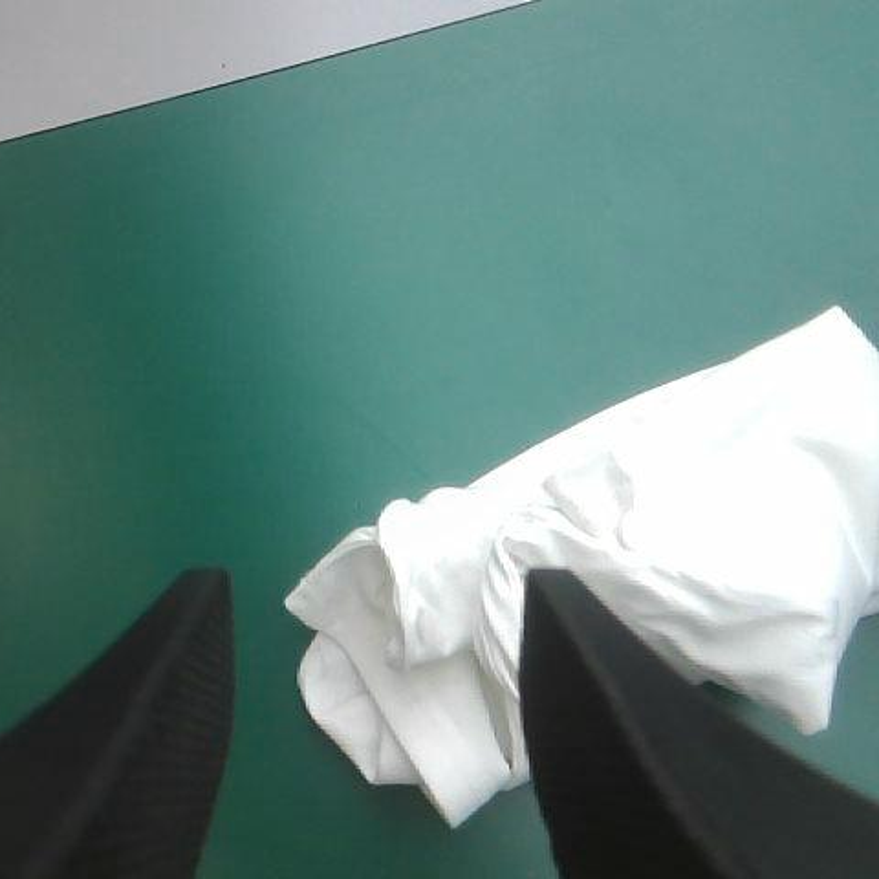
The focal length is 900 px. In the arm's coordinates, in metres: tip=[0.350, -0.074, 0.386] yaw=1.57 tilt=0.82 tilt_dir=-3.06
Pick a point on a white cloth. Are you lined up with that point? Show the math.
White cloth: at (744, 577)
Going straight down, the gripper lands at: (439, 765)
Error right in the picture ≈ 0.108 m
Error up in the picture ≈ 0.053 m
Picture right, in the arm's axes = (cos(yaw), sin(yaw)) = (cos(1.57), sin(1.57)) = (0.001, 1.000)
Picture up, in the arm's axes = (-sin(yaw), cos(yaw)) = (-1.000, 0.001)
Move = error right · picture right + error up · picture up = 0.108 · (0.001, 1.000) + 0.053 · (-1.000, 0.001) = (-0.053, 0.108) m
Target = tip + move = (0.350, -0.074) + (-0.053, 0.108) = (0.297, 0.034) m
Distance to move = √((-0.053)² + 0.108²) = 0.120 m
Lined up (within 0.02 m)? 0.120 ≥ 0.02, so no
